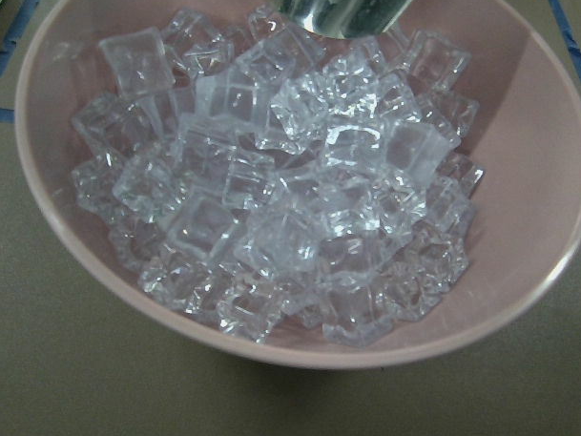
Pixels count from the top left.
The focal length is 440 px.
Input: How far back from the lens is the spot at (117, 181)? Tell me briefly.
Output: Estimated at 0.167 m.
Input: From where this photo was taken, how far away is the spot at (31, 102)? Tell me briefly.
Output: Looks like 0.145 m.
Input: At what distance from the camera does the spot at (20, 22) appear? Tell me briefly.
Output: Depth: 0.289 m.
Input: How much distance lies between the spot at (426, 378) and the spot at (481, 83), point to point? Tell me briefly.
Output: roughly 0.144 m
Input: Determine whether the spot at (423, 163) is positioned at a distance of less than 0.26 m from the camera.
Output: Yes.
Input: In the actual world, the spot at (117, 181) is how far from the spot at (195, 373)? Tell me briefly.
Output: My estimate is 0.092 m.
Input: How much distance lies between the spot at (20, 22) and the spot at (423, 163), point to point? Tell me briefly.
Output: About 0.274 m.
